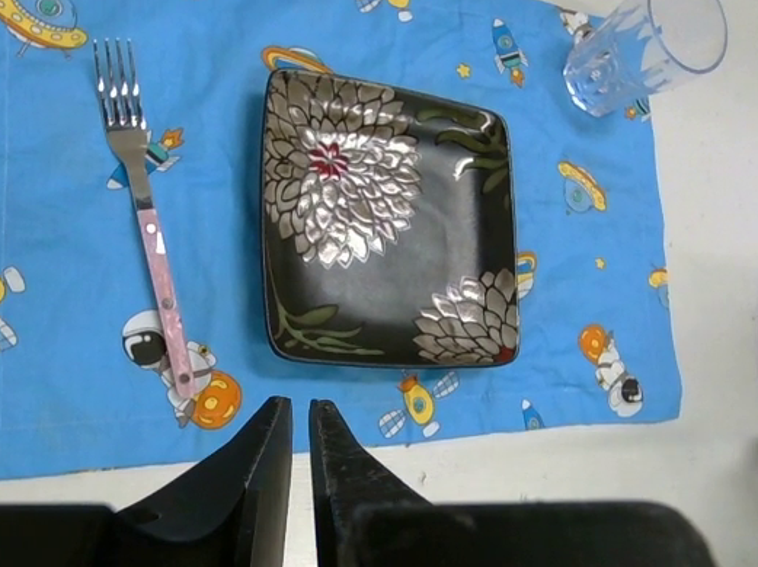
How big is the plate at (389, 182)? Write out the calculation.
Physical size ~ 19.2 cm
Edge pixels: (390, 87), (390, 365)
Size in pixels = 365 - 87 = 278 px
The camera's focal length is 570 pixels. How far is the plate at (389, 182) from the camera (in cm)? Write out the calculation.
Distance = focal length * physical size / size in pixels = 570 * 19.2 / 278 = 39.4 cm
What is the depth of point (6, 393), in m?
0.31
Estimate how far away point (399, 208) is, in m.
0.41
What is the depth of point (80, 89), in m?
0.34
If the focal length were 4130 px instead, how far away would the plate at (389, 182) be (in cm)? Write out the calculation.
Distance = focal length * physical size / size in pixels = 4130 * 19.2 / 278 = 285.2 cm
